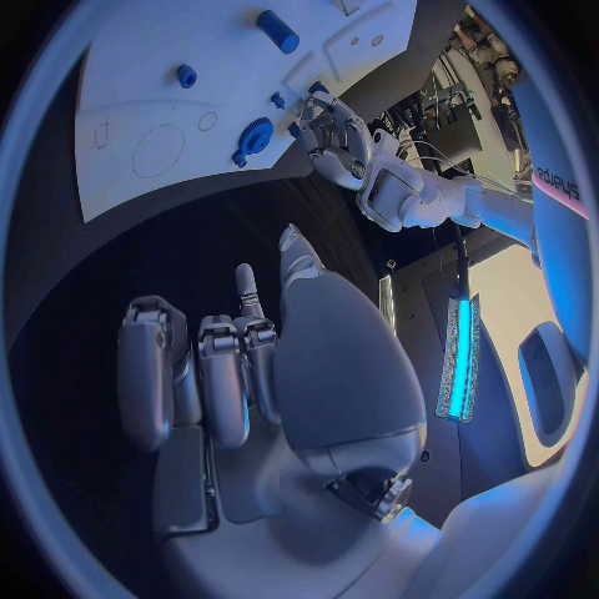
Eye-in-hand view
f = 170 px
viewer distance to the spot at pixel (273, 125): 0.229 m
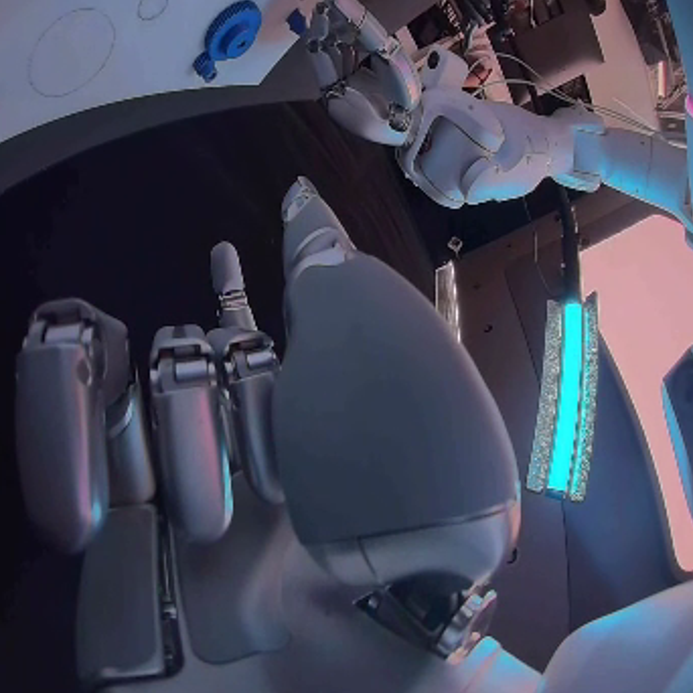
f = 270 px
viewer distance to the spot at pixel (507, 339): 1.714 m
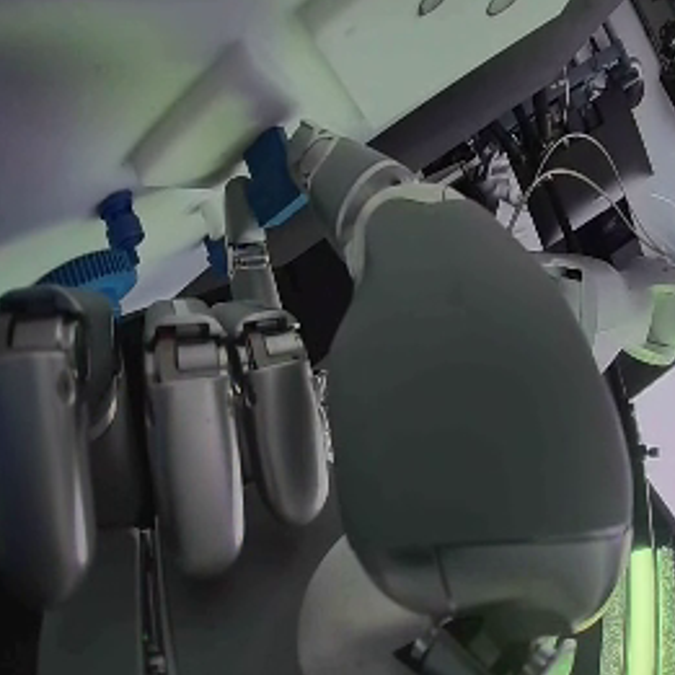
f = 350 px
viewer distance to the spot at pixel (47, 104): 0.054 m
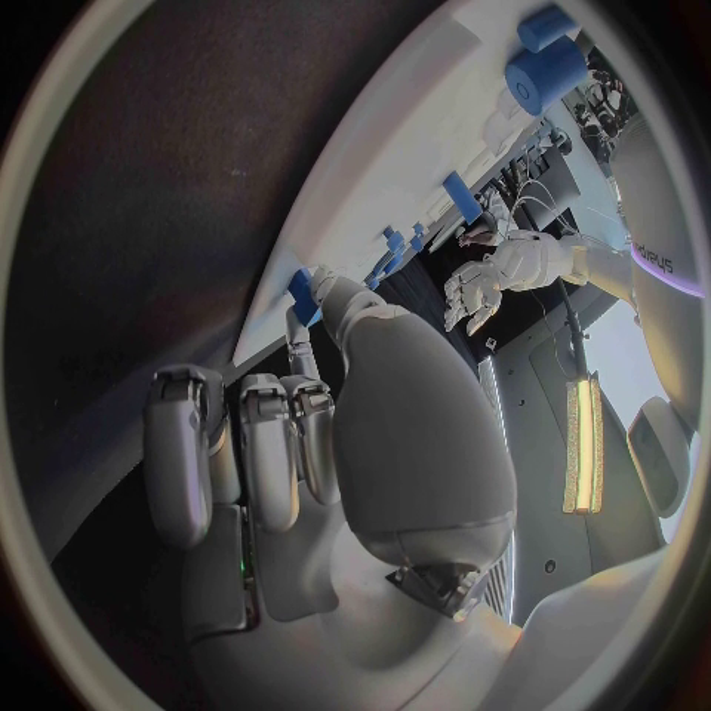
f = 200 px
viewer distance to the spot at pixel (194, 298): 0.071 m
